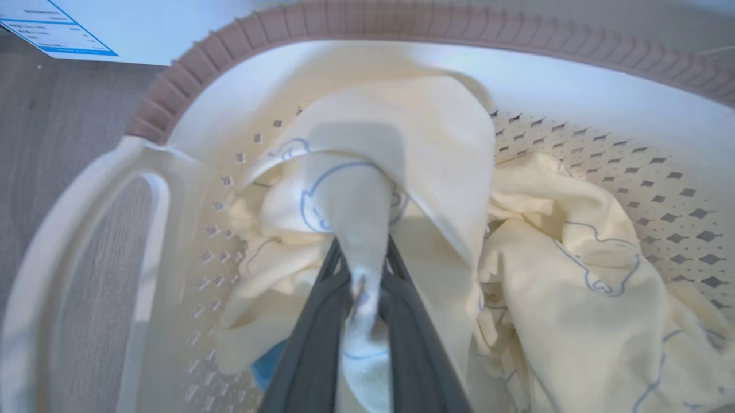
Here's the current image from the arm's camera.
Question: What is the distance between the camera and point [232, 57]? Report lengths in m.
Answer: About 0.109 m.

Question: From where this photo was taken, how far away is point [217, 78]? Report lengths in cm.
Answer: About 11.0 cm.

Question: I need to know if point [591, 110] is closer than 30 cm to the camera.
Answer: Yes.

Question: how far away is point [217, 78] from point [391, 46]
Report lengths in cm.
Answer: About 7.1 cm.

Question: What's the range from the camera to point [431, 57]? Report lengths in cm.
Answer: About 11.0 cm.

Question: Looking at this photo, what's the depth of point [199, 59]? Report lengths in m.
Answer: About 0.105 m.

